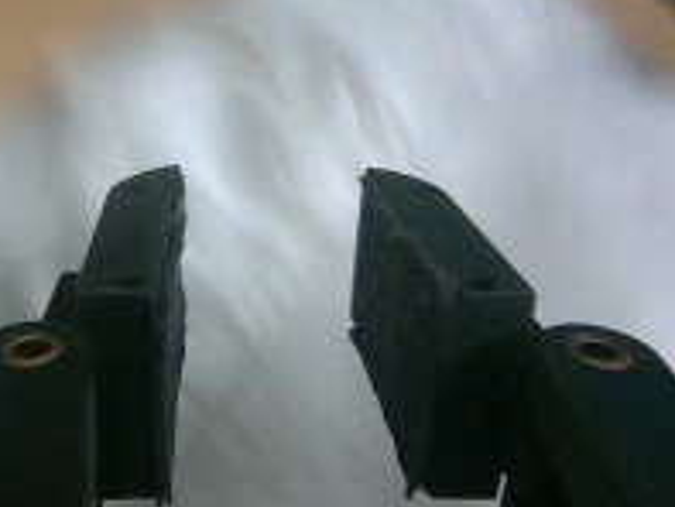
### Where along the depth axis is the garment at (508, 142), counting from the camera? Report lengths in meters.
0.327

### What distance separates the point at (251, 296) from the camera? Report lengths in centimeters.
22.2

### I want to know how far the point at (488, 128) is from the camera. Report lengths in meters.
0.326

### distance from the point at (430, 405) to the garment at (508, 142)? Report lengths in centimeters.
26.0

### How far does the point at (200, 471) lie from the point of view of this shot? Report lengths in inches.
7.4

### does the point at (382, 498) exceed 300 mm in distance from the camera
No.

